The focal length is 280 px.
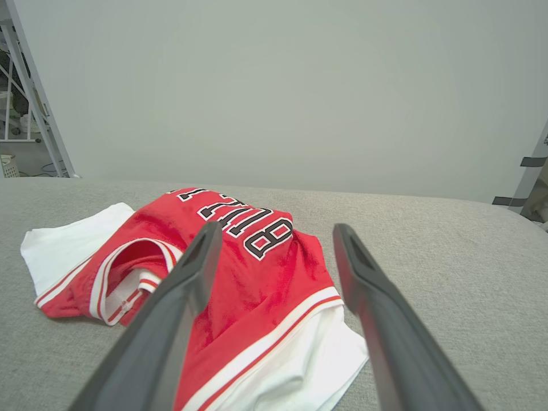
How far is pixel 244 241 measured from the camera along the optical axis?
26.0cm

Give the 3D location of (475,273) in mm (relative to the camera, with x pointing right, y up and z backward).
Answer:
(218, -73, -303)

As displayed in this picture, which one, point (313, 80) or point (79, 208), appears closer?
point (79, 208)

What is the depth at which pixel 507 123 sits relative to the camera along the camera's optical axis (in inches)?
21.09

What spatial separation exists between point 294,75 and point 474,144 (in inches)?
15.46

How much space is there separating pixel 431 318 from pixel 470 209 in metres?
0.269

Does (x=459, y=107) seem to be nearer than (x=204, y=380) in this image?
No

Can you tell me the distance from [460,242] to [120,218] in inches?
17.26

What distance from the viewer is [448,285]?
0.285 m

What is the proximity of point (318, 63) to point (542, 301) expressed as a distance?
50.4 centimetres

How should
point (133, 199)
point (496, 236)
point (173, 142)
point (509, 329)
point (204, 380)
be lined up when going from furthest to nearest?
point (173, 142)
point (133, 199)
point (496, 236)
point (509, 329)
point (204, 380)

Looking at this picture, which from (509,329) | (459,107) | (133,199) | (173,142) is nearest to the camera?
(509,329)

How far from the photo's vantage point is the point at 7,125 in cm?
197.9

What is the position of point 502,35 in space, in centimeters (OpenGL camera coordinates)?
(39.3, 29.3, -47.0)

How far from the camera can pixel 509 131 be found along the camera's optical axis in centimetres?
54.2

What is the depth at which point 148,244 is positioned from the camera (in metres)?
0.230

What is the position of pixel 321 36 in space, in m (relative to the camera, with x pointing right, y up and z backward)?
(0.091, 0.324, -0.531)

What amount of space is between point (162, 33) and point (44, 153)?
1.781 meters

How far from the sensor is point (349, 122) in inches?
23.53

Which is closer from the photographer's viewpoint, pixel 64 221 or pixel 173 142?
pixel 64 221

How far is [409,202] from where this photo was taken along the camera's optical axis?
45.2cm

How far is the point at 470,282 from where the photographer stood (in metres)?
0.290

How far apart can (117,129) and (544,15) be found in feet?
3.024
